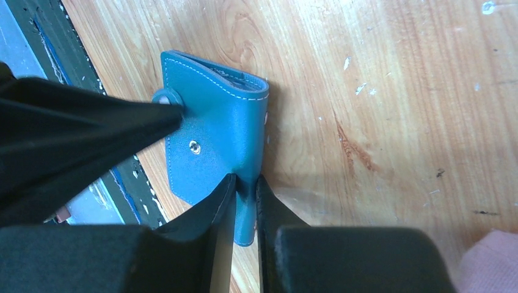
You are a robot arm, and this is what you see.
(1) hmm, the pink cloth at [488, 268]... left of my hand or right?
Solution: right
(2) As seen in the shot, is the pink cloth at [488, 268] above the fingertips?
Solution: no
